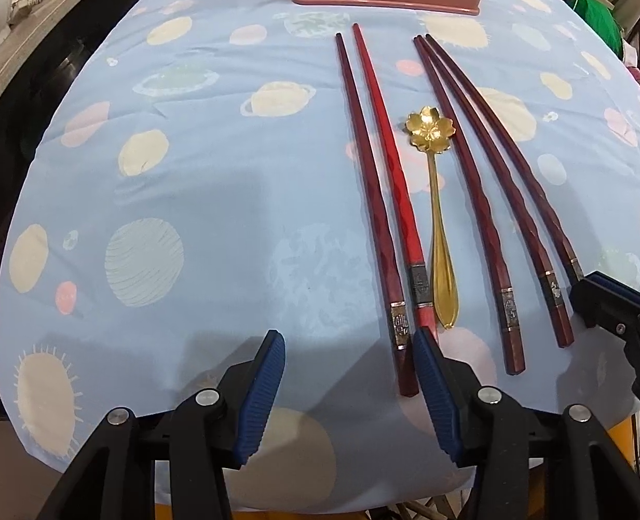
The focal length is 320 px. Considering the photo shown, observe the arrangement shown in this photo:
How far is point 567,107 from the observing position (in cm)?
17.8

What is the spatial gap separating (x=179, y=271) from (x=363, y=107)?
0.135m

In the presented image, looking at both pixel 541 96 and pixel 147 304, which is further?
pixel 541 96

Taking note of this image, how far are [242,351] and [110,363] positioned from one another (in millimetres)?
71

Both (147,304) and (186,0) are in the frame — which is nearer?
(147,304)

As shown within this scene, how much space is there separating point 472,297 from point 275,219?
0.324ft

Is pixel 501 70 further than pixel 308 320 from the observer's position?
Yes

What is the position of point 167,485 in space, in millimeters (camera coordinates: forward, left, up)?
(108, 73, -104)

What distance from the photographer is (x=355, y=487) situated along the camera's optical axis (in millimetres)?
109

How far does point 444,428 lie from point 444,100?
0.597ft

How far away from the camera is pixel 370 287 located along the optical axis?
137 millimetres

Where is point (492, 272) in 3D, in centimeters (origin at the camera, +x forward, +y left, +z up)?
(13.6, -8.2, -0.6)

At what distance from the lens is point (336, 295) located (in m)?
0.137

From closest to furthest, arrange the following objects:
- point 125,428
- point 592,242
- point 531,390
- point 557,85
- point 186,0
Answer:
point 125,428
point 531,390
point 592,242
point 557,85
point 186,0

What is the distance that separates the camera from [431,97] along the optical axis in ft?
0.576

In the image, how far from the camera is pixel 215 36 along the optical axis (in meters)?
0.204

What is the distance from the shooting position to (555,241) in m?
0.141

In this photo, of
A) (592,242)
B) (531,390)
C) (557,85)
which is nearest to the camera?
(531,390)

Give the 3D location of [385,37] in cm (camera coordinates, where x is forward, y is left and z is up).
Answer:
(19.8, -4.7, 17.1)

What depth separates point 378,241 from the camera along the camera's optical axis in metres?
0.142

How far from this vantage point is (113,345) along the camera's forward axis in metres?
0.129

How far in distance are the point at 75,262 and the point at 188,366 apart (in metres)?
0.095

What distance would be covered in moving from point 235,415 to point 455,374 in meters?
0.064
